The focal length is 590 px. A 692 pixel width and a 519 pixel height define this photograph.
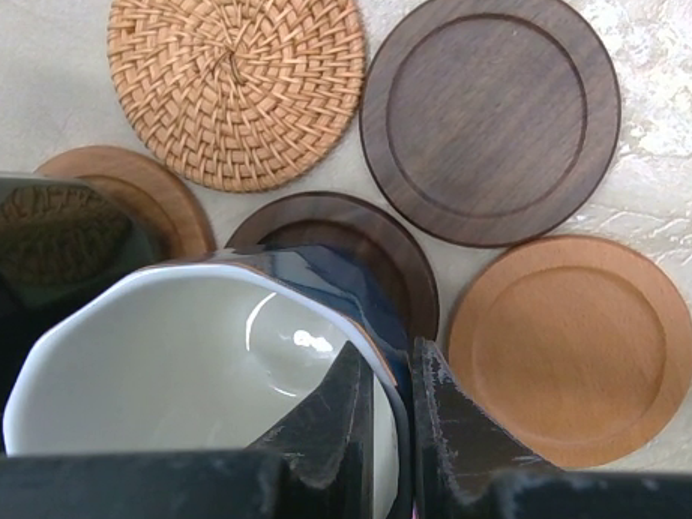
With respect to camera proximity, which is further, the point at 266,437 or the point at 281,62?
the point at 281,62

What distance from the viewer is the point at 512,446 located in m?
0.078

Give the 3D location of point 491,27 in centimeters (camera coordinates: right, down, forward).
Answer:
(4.9, -7.9, 19.9)

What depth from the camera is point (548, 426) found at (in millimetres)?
218

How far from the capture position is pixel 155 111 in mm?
232

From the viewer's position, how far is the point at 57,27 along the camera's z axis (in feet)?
0.792

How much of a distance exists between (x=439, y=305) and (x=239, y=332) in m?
0.077

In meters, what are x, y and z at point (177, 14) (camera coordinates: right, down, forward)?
(-0.061, -0.089, 0.224)

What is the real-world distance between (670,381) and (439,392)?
0.143m

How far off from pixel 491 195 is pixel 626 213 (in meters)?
0.049

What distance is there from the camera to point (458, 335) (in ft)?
0.721

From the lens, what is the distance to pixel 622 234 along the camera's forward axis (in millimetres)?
204

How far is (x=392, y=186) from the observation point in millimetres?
215

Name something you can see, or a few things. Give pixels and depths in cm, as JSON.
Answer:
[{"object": "dark blue cup", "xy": [194, 365], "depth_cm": 17.2}]

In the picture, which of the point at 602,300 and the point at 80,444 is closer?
the point at 80,444

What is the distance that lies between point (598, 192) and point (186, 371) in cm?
14.9

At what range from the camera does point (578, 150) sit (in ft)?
0.648

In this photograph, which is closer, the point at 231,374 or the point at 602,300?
the point at 231,374
